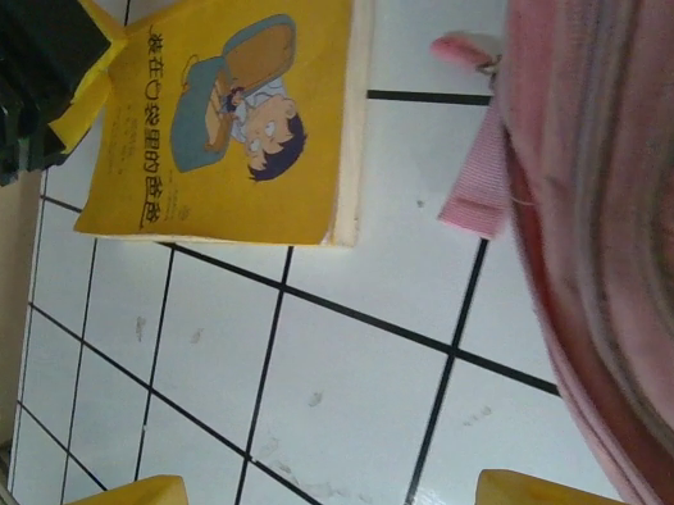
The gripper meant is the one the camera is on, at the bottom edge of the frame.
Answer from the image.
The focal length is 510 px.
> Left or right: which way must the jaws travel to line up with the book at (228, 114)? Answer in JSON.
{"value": "left"}
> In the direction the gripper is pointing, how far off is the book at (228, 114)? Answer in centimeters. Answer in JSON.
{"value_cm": 22.3}
